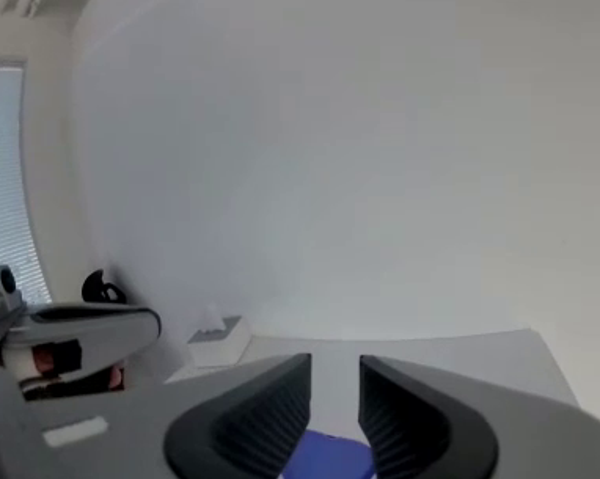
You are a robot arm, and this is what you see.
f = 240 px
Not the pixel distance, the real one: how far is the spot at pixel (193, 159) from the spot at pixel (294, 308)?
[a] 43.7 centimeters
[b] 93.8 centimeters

a

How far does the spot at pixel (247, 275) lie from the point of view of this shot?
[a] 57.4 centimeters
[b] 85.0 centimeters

a

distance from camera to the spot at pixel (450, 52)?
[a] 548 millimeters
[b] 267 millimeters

b

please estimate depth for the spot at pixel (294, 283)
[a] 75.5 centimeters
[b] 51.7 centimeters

b

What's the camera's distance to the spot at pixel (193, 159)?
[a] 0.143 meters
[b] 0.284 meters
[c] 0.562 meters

c

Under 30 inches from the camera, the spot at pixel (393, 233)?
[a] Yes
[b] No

a

